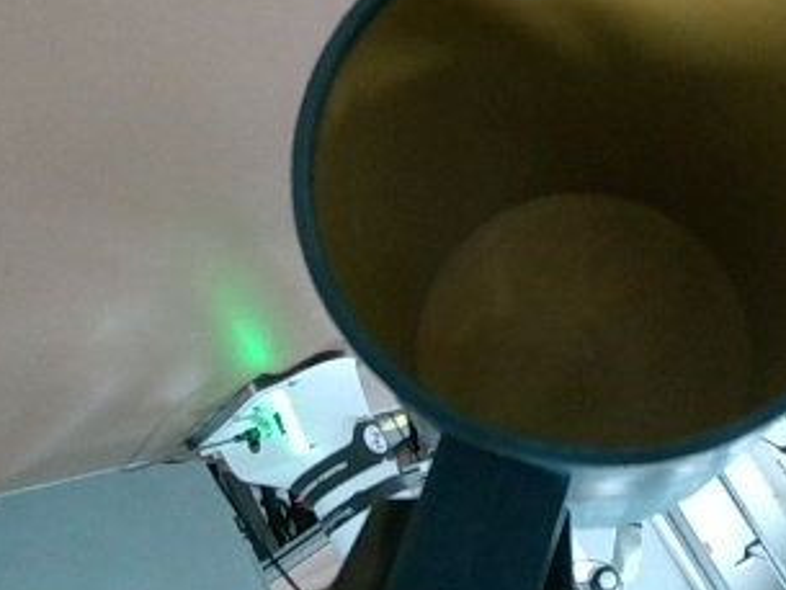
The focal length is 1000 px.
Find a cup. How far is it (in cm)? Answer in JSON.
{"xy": [609, 204], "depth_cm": 19.2}
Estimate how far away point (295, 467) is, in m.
1.174
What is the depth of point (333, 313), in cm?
11.9
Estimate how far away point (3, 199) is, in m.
0.591
